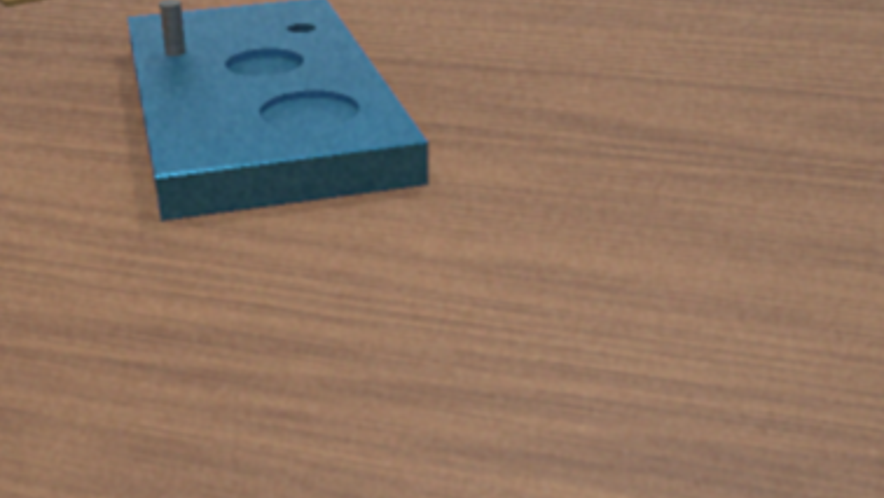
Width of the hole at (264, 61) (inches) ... 1.2 in
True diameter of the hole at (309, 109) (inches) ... 1.4 in
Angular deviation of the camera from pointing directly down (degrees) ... 60°
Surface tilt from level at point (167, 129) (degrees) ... 0°
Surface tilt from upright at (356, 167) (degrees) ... 0°
